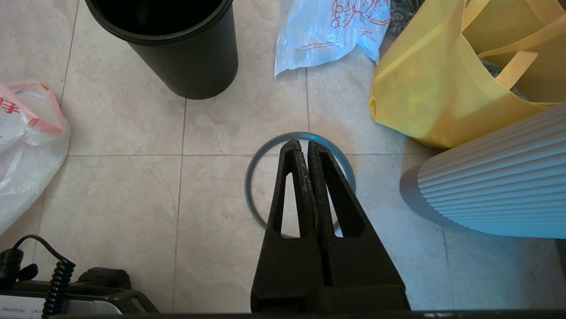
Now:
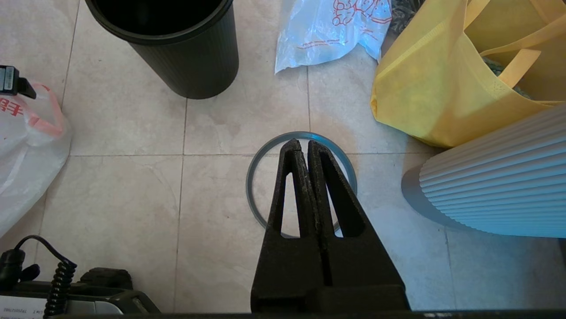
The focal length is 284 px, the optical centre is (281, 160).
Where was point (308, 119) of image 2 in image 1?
[307, 120]
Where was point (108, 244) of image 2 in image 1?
[107, 244]
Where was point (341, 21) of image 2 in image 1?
[340, 23]
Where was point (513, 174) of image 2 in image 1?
[511, 175]
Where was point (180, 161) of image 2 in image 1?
[179, 161]
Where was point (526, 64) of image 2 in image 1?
[524, 66]
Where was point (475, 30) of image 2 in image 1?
[473, 32]
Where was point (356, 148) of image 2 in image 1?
[354, 149]
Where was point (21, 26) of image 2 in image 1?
[21, 25]
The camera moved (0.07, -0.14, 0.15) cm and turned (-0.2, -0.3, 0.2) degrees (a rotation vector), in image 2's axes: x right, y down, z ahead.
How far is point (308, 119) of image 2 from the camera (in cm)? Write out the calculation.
In image 1: (307, 120)
Lens distortion: small
Without the rotation = (307, 120) rotated by (0.2, 0.3, -0.2) degrees = (308, 119)
Disparity in x = 308 - 308 = 0 px, too small to triangulate
Estimated depth ≈ 70.2 cm
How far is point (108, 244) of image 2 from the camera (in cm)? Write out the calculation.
In image 1: (107, 244)
Lens distortion: small
Without the rotation = (107, 244) rotated by (0.2, 0.3, -0.2) degrees = (110, 243)
Disparity in x = 110 - 108 = 2 px, too small to triangulate
Estimated depth ≈ 62.5 cm
